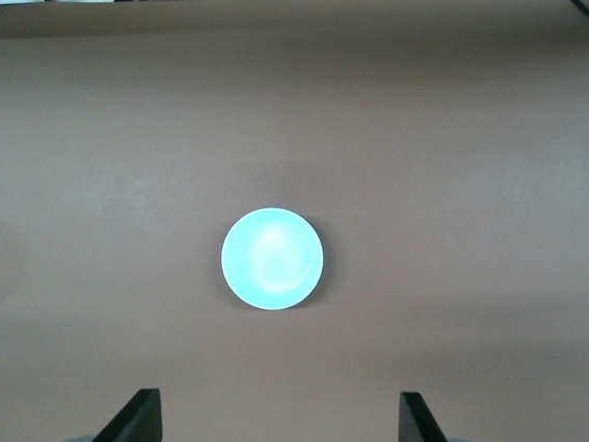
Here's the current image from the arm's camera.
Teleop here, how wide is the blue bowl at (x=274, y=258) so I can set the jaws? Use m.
0.127 m.

